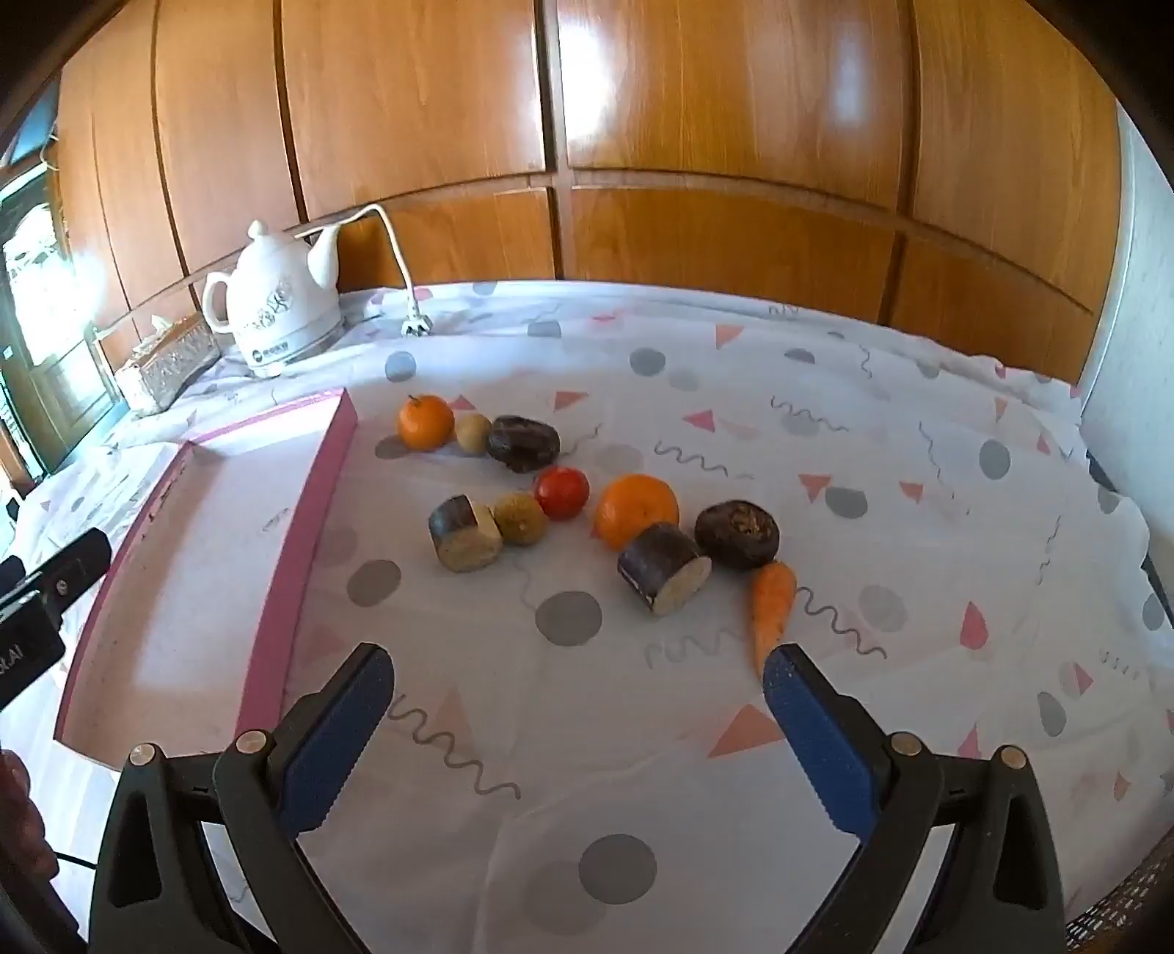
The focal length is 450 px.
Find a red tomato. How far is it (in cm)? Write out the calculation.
Position in the image: (560, 488)
Endpoints: (534, 493), (589, 493)
Size in the image = 589 − 534 = 55 px
Physical size ≈ 2.6 cm
Depth = focal length × physical size / size in the image = 450 × 2.6 / 55 = 21.3 cm
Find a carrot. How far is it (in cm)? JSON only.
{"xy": [772, 588], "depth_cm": 17.2}
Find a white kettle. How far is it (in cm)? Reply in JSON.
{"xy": [283, 296], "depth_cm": 37.2}
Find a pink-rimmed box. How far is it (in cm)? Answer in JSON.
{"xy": [226, 607], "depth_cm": 17.8}
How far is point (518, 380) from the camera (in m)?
0.303
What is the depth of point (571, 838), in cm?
11.9
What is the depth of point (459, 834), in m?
0.119
